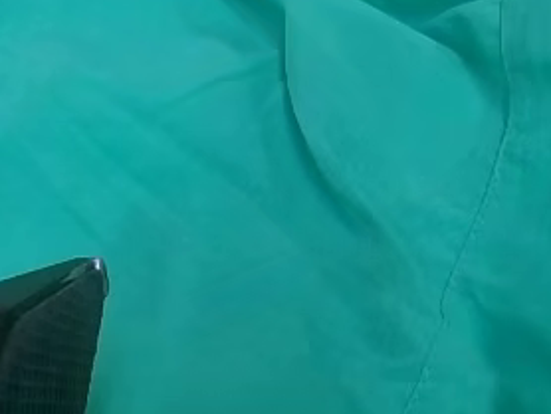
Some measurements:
Is pixel 304,20 out past 23 centimetres from the camera? Write 1 for yes and 0 for no. -> 0
Let me check the distance from pixel 175,123 to pixel 302,30. (Unit: cm) Just the number. -> 3.5
Distance, pixel 189,226 to pixel 333,399? (Unit: cm) Just the number. -> 5.0
Quick one: pixel 333,399 nearer the lens than pixel 393,169? Write 1 for yes and 0 for no. -> 1
Does pixel 302,30 fall at a range of less than 10 centimetres from the camera? Write 1 for yes and 0 for no. -> 0
Nearer to camera: pixel 498,387, or pixel 175,123? -> pixel 498,387
